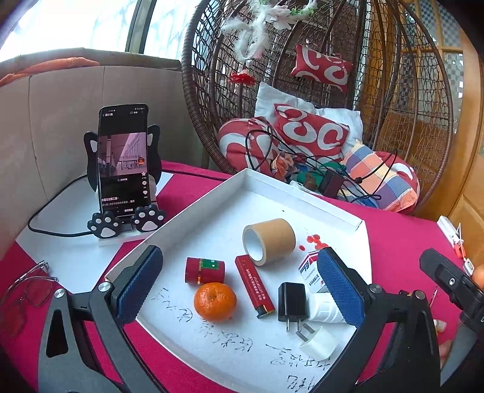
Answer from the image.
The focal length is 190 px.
Panning which way, left or right, would carry the white plug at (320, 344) out of view before it ever reaches the centre?
left
If two balls were rolled at equal speed straight from the camera, one to the white plug and one to the tan tape roll, which object would be hit first, the tan tape roll or the white plug?
the white plug
